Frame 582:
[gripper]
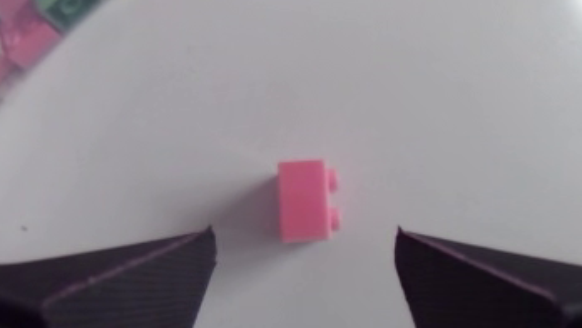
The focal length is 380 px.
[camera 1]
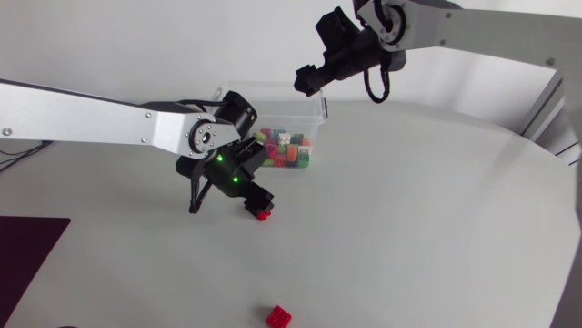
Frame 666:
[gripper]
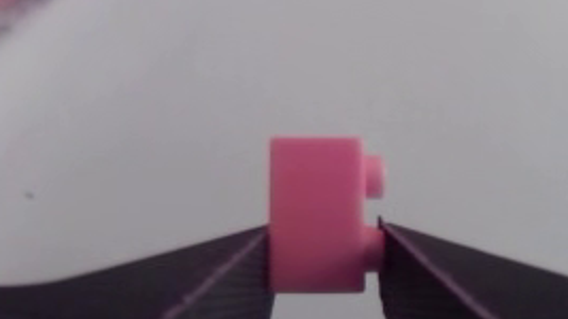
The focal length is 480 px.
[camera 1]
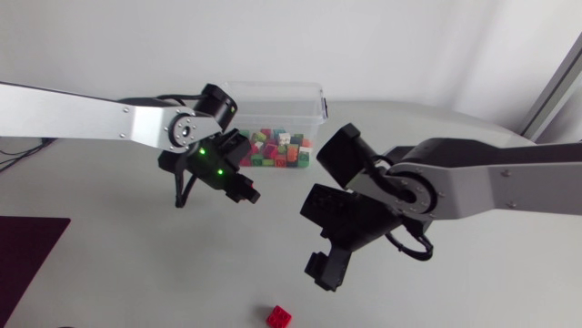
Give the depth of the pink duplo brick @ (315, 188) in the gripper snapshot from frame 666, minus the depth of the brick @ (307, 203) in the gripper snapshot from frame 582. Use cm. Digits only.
-5.1
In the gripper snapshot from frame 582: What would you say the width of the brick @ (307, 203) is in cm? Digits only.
2.1
